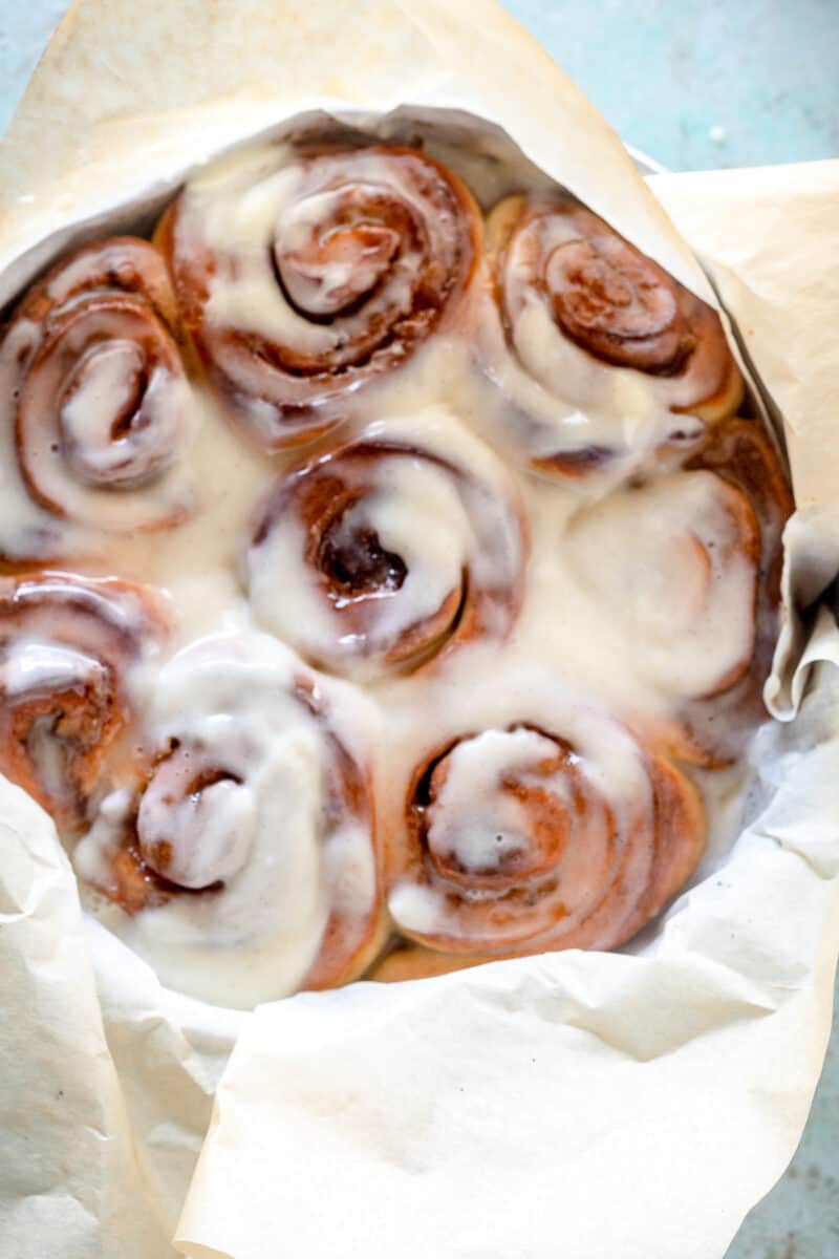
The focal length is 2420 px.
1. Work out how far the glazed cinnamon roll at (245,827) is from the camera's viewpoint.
That's 63 centimetres.
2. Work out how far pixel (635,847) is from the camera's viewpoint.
That's 64 centimetres.
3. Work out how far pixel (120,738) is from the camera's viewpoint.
That's 64 centimetres.
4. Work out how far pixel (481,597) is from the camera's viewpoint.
That's 65 centimetres.
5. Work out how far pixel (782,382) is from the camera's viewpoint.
That's 61 centimetres.
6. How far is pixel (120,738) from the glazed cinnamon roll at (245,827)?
It's about 4 centimetres.
